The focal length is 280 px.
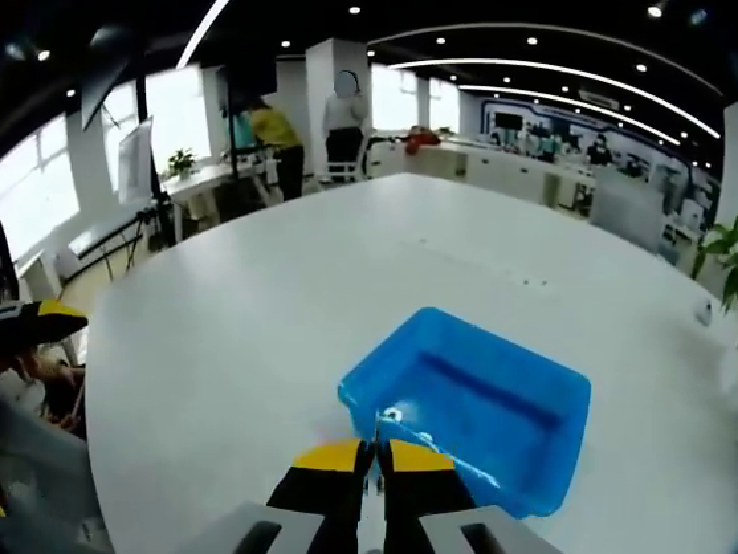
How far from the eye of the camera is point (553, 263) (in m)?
0.442

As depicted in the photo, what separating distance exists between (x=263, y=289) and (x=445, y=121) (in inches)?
248.76

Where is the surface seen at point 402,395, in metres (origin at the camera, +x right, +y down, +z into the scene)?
(0.029, 0.102, 0.226)

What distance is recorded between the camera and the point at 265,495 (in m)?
0.147

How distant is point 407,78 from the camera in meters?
4.666

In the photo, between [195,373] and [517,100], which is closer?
[195,373]

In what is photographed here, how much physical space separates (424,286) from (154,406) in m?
0.365

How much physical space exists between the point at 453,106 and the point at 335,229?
631.2cm

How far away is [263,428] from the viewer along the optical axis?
0.198 m

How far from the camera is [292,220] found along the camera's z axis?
0.636m

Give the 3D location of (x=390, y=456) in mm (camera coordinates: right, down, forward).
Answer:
(7, 60, 79)

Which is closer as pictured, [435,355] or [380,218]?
[435,355]

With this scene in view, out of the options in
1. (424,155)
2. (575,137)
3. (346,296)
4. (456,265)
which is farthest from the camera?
(575,137)

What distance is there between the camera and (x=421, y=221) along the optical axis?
1.967ft

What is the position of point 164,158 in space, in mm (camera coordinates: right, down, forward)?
(-2953, -1813, 3021)

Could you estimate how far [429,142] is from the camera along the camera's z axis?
9.120 ft

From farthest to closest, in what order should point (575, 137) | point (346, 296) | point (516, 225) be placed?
point (575, 137), point (516, 225), point (346, 296)

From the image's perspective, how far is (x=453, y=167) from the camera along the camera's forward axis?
315.5 cm

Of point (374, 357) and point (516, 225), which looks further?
point (516, 225)

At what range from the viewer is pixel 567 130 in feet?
11.621

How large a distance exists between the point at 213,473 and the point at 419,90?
21.133 feet

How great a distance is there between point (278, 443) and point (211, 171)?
8.576 feet
